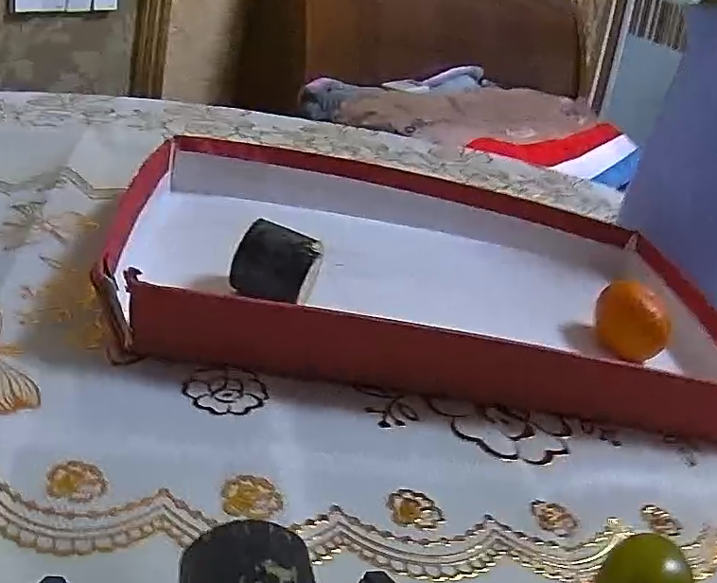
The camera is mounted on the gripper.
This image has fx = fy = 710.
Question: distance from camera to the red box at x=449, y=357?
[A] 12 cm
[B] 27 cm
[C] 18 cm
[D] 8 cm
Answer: [B] 27 cm

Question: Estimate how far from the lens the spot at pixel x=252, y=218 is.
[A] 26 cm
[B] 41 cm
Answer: [B] 41 cm

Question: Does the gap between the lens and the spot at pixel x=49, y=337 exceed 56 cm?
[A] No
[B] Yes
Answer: [A] No

